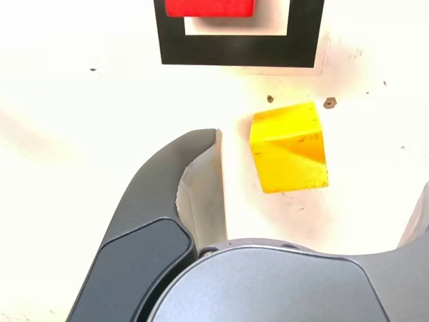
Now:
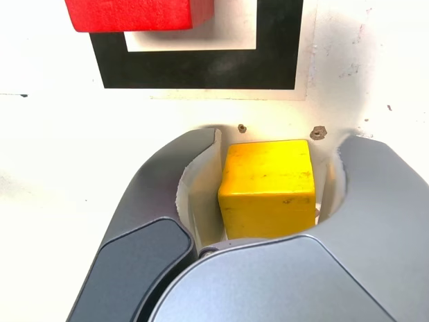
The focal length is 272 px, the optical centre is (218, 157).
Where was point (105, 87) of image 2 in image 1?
[163, 63]
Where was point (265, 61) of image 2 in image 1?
[292, 45]
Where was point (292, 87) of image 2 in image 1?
[312, 66]
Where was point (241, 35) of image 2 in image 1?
[275, 24]
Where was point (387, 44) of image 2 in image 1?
[385, 33]
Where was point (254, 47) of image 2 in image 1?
[284, 34]
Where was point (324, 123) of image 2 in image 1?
[335, 94]
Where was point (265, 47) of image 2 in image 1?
[293, 34]
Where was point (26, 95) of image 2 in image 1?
[95, 69]
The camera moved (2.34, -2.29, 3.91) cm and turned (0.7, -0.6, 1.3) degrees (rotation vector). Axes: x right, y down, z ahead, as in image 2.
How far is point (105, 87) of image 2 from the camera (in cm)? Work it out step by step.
Same point in image 1: (163, 63)
Lens distortion: small
Corrected for the turn = (163, 63) rotated by (-0.7, 0.6, -1.3) degrees = (164, 68)
Parallax in x = 164 - 105 = 59 px
Pixels from centre = 164 - 218 = -54 px
Depth = (focal length × move right - pixels from centre × move ahead) / parallax = (272 × 2.34 - (-54) × 3.91) / 59 = (636.48 - (-211.14)) / 59 = 847.62 / 59 = 14.4 cm
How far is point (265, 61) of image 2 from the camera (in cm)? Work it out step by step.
Same point in image 1: (292, 45)
Lens distortion: small
Corrected for the turn = (292, 45) rotated by (-0.7, 0.6, -1.3) degrees = (292, 47)
Parallax in x = 292 - 265 = 27 px
Pixels from centre = 292 - 218 = 74 px
Depth = (focal length × move right - pixels from centre × move ahead) / parallax = (272 × 2.34 - 74 × 3.91) / 27 = (636.48 - 289.34) / 27 = 347.14 / 27 = 12.9 cm
